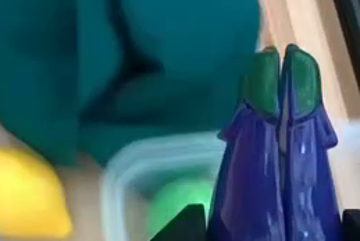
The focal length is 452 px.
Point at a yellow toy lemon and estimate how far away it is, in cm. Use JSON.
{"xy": [13, 193], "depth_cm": 21.3}
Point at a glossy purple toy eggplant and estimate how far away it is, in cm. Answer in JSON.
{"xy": [274, 218], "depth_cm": 10.0}
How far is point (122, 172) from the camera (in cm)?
20.4
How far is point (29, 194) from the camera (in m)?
0.216
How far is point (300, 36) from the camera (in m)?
0.337
